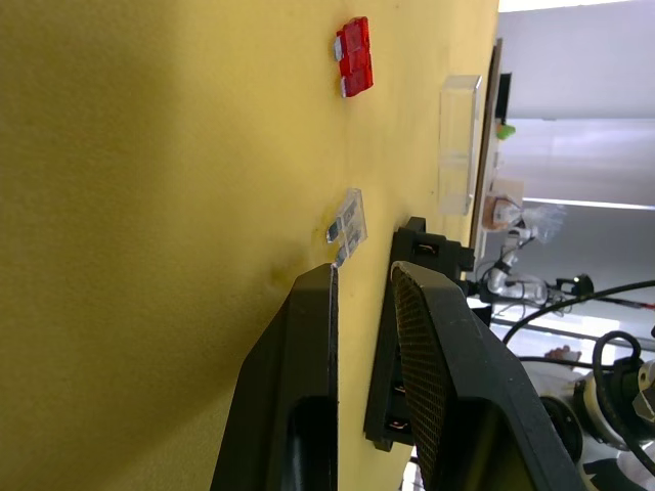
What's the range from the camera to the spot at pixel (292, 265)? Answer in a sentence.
The spot at pixel (292, 265) lies at roughly 4.0 in from the camera.

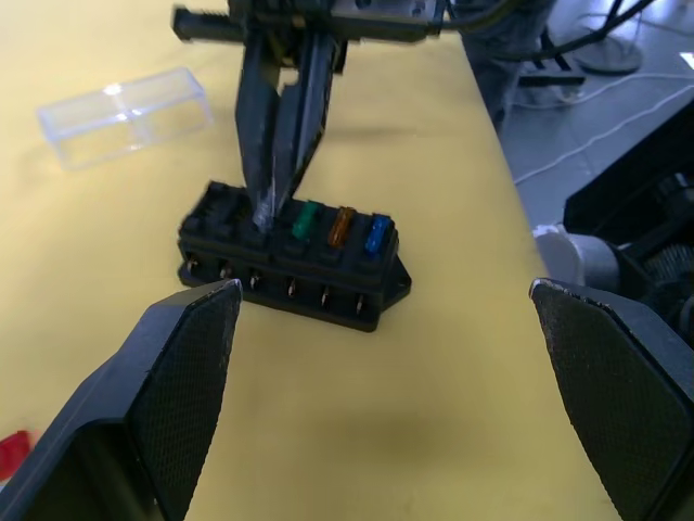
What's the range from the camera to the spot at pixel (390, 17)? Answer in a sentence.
The spot at pixel (390, 17) lies at roughly 6.1 in from the camera.

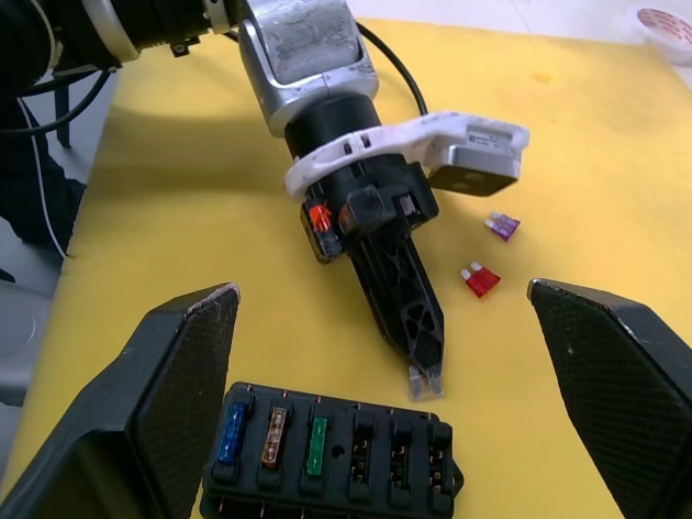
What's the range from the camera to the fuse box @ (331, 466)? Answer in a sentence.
The fuse box @ (331, 466) lies at roughly 6.3 in from the camera.

